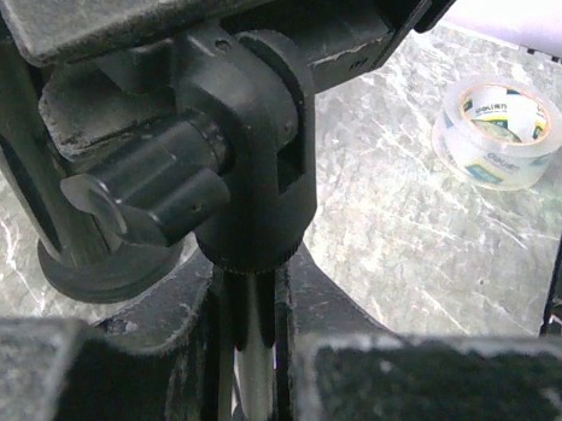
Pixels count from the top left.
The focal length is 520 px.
Exercise: find the lateral displacement from the fingertips to the tape roll at [498, 146]. Use m. Reply in plain English. -> 0.188 m to the right or so.
How far must the jaws travel forward to reach the level of the tape roll at [498, 146]? Use m. Reply in plain English. -> Approximately 0.215 m.
